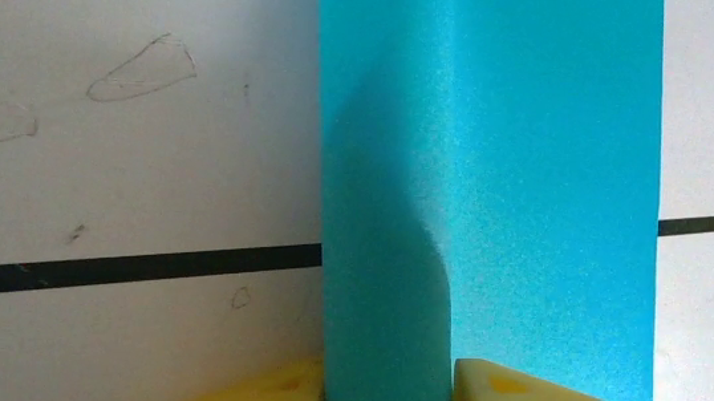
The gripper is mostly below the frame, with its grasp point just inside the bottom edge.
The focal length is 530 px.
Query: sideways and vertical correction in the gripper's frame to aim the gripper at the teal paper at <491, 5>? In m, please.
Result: Move 0.018 m right and 0.060 m up.
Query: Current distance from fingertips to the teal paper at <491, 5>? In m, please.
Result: 0.072 m, roughly.
